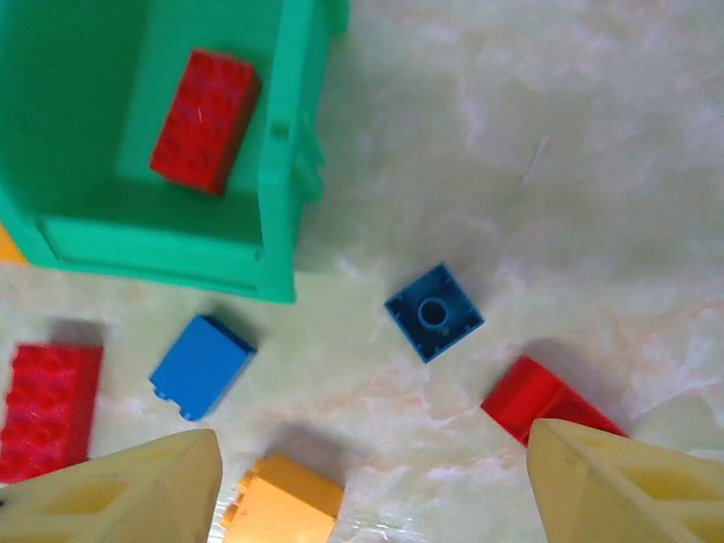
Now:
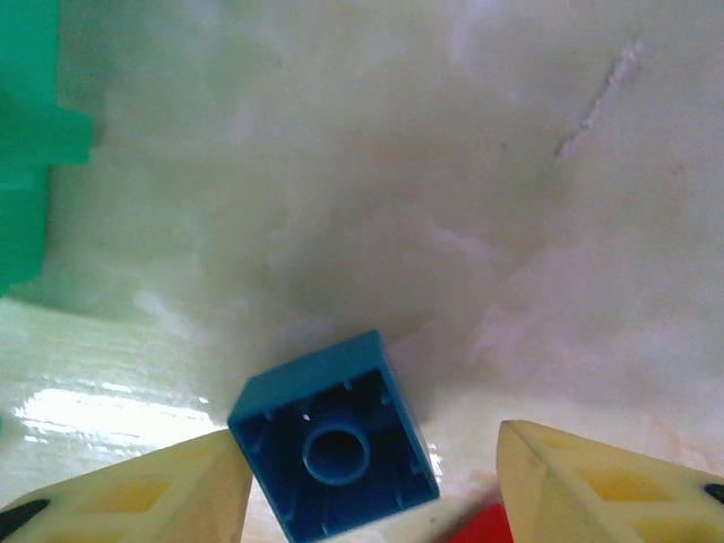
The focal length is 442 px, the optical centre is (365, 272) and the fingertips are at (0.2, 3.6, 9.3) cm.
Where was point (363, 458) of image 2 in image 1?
[445, 315]
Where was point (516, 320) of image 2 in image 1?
[515, 257]
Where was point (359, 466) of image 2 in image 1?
[444, 319]
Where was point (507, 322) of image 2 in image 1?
[511, 259]
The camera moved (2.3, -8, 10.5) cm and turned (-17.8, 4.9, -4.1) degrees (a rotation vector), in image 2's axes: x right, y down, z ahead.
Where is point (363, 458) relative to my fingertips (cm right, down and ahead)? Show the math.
In image 1: (445, 315)
Lens distortion: small
Without the rotation = (445, 315) rotated by (17.8, -4.9, 4.1) degrees = (409, 181)
Disparity in y = 181 − 458 = -277 px
Pixels from centre = 181 − 272 = -91 px
Depth = (focal length × move down − pixels from centre × move ahead) / disparity = (442 × (-8) − (-91) × 10.5) / (-277) = (-3536 − (-955.5)) / (-277) = -2580.5 / (-277) = 9.3 cm
Right of the camera = (x − centre x) × depth / focal length = (363 − 365) × 9.3 / 442 = 0.0 cm
Down from the camera = (y − centre y) × depth / focal length = (458 − 272) × 9.3 / 442 = 3.9 cm
Offset = (right, down, depth) − fingertips = (0.0, 3.9, 9.3) − (0.2, 3.6, 9.3) = (-0.2, 0.3, 0.0) cm
Between the fingers? yes
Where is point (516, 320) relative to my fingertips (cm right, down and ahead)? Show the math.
In image 1: (515, 257)
Lens distortion: small
Without the rotation = (515, 257) rotated by (17.8, -4.9, 4.1) degrees = (487, 126)
Disparity in y = 126 − 320 = -194 px
Pixels from centre = 126 − 272 = -146 px
Depth = (focal length × move down − pixels from centre × move ahead) / disparity = (442 × (-8) − (-146) × 10.5) / (-194) = (-3536 − (-1533)) / (-194) = -2003 / (-194) = 10.3 cm
Right of the camera = (x − centre x) × depth / focal length = (516 − 365) × 10.3 / 442 = 3.5 cm
Down from the camera = (y − centre y) × depth / focal length = (320 − 272) × 10.3 / 442 = 1.1 cm
Offset = (right, down, depth) − fingertips = (3.5, 1.1, 10.3) − (0.2, 3.6, 9.3) = (3.3, -2.5, 1.0) cm
Between the fingers? no
